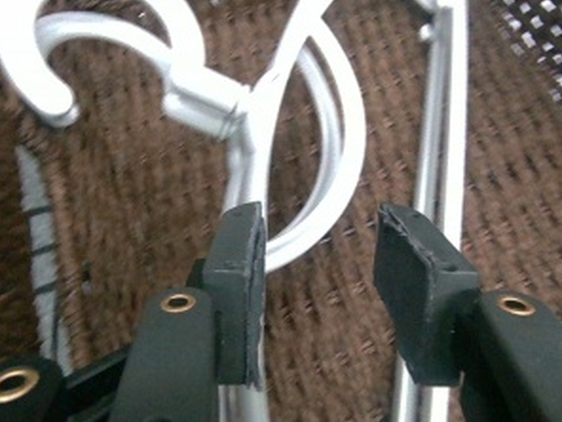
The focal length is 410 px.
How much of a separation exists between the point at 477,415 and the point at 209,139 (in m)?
0.192

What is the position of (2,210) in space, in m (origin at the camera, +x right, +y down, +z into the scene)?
(-0.069, 0.000, 0.101)

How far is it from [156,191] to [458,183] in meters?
0.156

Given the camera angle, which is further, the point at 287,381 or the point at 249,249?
the point at 287,381

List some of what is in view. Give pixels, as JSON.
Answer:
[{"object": "white hanger", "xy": [209, 101]}]

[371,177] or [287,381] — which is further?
[371,177]

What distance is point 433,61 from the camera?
243 millimetres

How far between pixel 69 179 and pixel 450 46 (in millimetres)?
214

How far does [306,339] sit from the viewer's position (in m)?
0.193

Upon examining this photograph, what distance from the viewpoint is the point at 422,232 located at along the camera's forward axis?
90 mm

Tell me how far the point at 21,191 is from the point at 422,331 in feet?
0.360

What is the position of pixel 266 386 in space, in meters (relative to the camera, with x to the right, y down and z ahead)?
(-0.006, 0.079, 0.185)

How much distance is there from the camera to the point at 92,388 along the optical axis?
62mm

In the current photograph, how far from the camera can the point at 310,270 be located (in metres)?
0.204

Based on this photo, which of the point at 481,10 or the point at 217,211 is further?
the point at 481,10

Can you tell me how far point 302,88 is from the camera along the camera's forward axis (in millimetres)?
241

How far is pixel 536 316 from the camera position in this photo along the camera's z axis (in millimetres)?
65

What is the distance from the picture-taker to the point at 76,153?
0.173 meters
